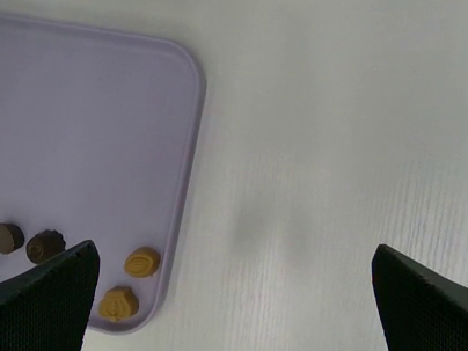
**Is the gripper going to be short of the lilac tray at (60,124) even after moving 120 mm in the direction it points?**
Yes.

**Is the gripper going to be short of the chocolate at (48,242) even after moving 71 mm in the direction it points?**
Yes.

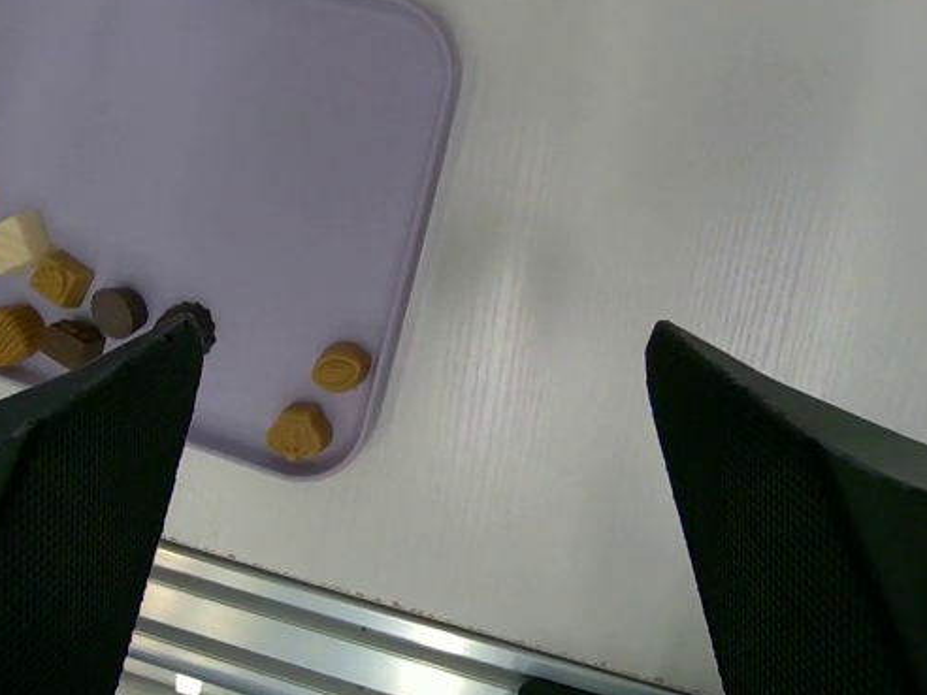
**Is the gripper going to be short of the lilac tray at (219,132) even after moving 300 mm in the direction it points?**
No.

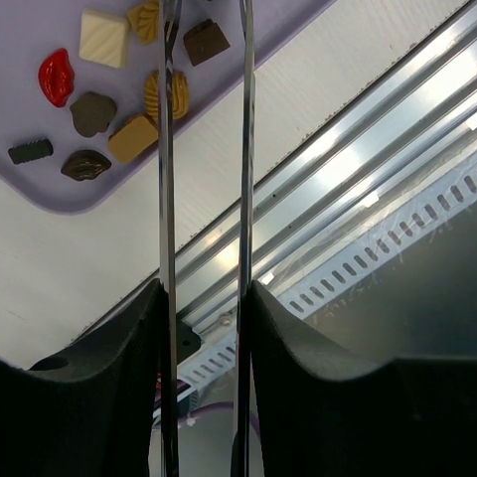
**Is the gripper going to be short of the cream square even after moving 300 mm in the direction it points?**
No.

